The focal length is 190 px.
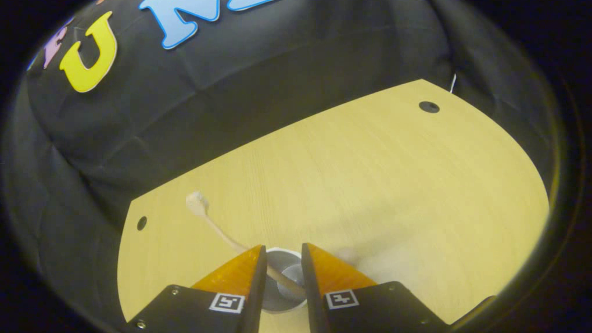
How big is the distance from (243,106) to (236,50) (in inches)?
6.92

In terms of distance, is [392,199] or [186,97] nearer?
[392,199]

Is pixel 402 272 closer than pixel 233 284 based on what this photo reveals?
No

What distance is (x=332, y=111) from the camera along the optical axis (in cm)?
50.1

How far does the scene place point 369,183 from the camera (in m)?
0.303

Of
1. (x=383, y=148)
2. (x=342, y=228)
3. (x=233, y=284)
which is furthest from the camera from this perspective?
(x=383, y=148)

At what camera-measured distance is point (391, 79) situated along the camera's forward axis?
0.513m

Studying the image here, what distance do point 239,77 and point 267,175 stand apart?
0.947ft

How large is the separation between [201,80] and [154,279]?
0.571 meters

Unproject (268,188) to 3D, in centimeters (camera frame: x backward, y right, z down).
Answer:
(-36.8, -5.6, 4.9)

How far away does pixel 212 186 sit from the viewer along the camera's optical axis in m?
0.424

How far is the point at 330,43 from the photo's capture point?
388mm

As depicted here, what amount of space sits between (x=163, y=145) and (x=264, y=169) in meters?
0.360

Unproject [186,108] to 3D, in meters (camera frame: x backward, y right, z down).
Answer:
(-0.425, -0.298, -0.182)

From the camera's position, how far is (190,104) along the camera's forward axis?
42.0 centimetres

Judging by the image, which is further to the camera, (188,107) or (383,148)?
(188,107)

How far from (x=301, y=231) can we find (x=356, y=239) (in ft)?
0.289

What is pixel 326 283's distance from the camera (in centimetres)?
8.5

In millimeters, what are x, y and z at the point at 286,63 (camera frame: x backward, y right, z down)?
(-406, -19, -298)

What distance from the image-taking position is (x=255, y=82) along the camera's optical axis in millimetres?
424

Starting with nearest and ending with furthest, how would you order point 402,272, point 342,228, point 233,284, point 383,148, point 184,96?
point 233,284, point 402,272, point 342,228, point 383,148, point 184,96

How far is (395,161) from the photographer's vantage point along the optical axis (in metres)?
0.315

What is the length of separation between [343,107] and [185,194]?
0.519m
